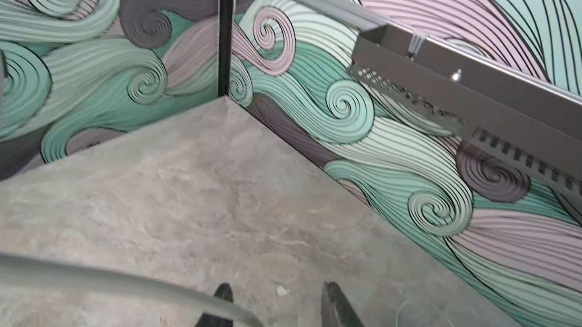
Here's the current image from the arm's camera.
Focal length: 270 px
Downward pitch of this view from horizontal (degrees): 43
